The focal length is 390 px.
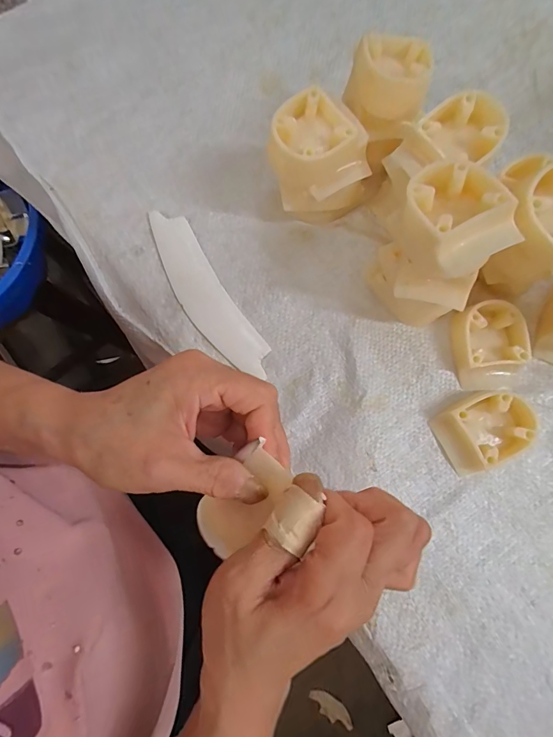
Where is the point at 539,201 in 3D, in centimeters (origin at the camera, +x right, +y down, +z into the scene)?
(14.5, -9.2, 21.6)

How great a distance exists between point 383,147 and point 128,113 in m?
0.219

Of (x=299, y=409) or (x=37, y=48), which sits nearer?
(x=299, y=409)

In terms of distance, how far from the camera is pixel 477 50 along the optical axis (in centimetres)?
35.6

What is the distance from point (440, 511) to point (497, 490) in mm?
44

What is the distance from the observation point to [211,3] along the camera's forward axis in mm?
363

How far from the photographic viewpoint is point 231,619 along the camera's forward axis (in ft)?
0.528

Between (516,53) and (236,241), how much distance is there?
31.6 centimetres

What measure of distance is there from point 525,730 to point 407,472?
0.536 feet

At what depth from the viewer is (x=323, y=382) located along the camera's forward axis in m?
0.285

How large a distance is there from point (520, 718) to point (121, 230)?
0.428 meters

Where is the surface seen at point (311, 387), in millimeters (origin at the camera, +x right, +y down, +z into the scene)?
(25, 14, 285)

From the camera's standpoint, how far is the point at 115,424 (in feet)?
0.582

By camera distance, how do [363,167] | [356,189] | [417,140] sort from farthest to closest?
[356,189]
[363,167]
[417,140]

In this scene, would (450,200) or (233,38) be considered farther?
(233,38)

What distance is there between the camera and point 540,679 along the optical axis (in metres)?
0.245

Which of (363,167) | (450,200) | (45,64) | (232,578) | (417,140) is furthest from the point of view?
(45,64)

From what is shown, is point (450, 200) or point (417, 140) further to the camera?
point (417, 140)

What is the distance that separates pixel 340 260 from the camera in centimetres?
30.8

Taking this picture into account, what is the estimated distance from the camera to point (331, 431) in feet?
0.909

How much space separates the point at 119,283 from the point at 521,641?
0.375m

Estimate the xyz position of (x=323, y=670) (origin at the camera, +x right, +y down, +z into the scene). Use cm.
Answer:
(10.4, 67.0, 86.5)

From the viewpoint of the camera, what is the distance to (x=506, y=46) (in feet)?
1.172
